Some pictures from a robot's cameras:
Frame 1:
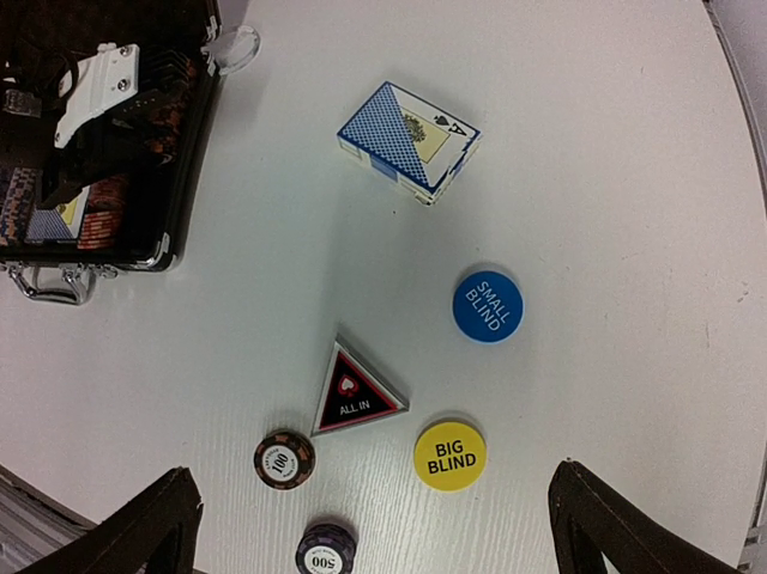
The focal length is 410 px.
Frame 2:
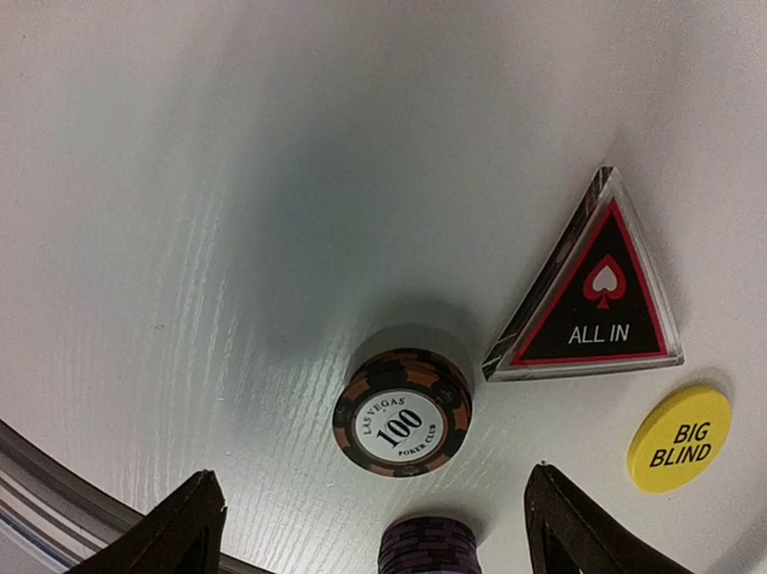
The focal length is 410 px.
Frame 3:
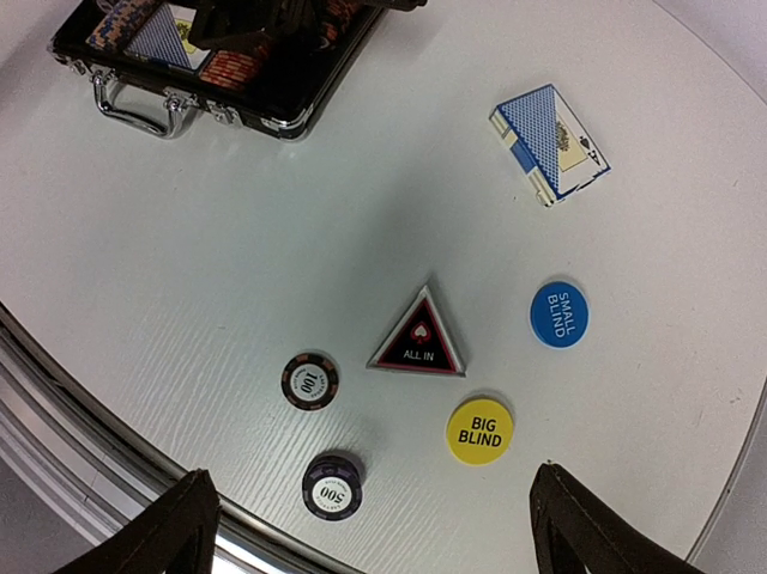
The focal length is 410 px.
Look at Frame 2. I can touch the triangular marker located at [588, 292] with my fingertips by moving 62 millimeters to the right, 40 millimeters up and 34 millimeters forward.
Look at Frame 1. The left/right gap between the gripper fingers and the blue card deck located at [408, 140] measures 28 millimeters to the right.
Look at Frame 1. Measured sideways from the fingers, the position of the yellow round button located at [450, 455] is 53 millimeters to the right.
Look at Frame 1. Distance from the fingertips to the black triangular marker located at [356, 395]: 182 millimeters.
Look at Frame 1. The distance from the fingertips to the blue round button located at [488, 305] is 207 millimeters.
